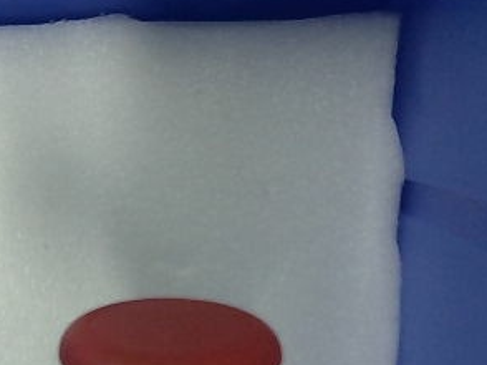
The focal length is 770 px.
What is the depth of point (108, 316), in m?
0.16
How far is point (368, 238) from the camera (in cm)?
23.2
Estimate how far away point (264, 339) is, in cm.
15.1
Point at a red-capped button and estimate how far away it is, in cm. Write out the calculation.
Position in the image: (163, 357)
Opposite edges: (62, 359), (280, 359)
Apparent size = 280 - 62 = 218 px
Real size ≈ 4.2 cm
Depth = focal length * real size / apparent size = 770 * 4.2 / 218 = 14.8 cm
